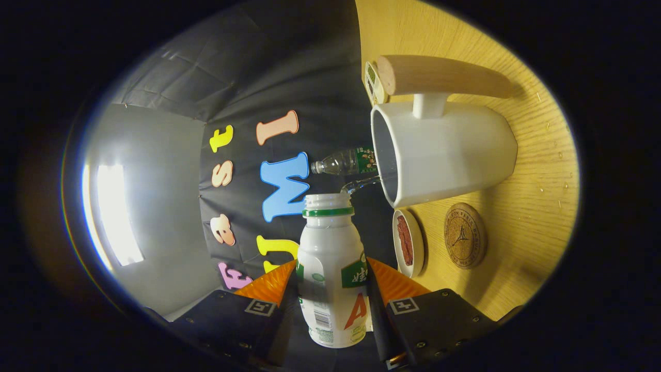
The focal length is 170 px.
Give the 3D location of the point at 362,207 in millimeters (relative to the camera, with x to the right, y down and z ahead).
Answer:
(112, 74, 709)

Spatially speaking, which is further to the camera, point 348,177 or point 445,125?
point 348,177

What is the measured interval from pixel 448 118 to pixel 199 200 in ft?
4.465

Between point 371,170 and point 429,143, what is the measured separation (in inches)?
9.57

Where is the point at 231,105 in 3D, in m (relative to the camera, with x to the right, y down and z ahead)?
(-0.698, -0.669, 0.823)

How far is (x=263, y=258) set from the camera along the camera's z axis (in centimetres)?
79.2

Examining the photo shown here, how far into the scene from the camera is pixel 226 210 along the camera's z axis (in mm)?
856

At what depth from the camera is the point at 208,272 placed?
88.9cm

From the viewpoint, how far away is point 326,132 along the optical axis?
2.507ft

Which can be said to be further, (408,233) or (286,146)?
(286,146)

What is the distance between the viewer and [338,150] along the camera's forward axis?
74.8 centimetres

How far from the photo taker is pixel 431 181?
77 millimetres

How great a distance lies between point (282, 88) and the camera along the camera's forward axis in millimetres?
757

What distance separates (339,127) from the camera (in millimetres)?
753

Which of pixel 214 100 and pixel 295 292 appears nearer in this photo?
pixel 295 292

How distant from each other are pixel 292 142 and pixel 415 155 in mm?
811

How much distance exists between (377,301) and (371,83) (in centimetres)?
51.8
